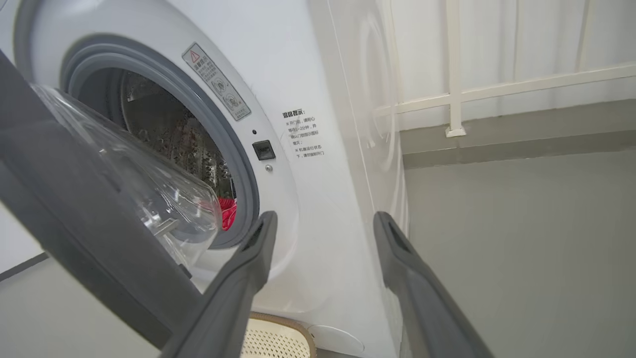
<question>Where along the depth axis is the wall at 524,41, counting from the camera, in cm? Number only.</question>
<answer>86.5</answer>
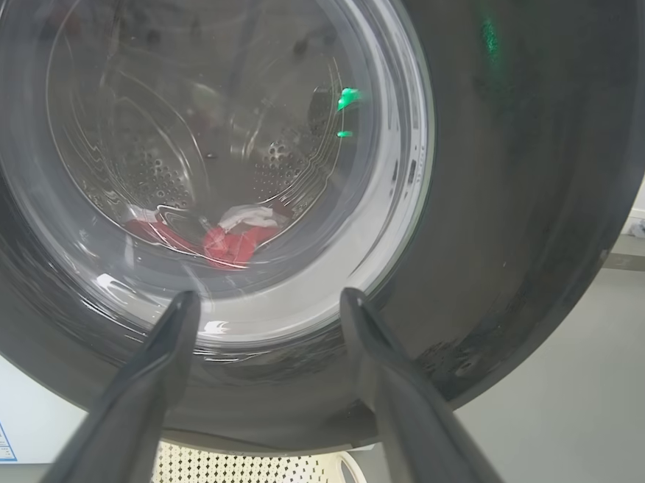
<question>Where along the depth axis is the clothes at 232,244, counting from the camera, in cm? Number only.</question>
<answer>40.3</answer>
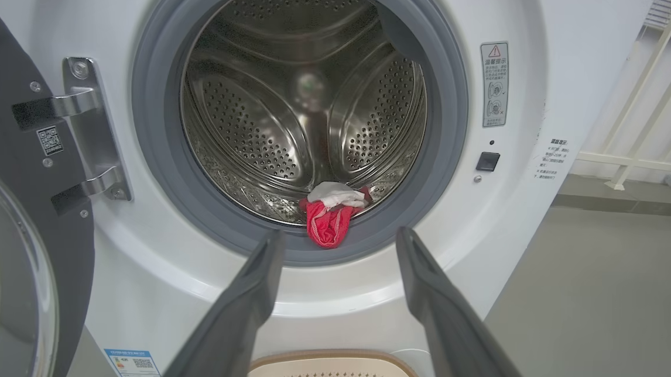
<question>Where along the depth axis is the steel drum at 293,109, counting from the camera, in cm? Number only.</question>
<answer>66.0</answer>
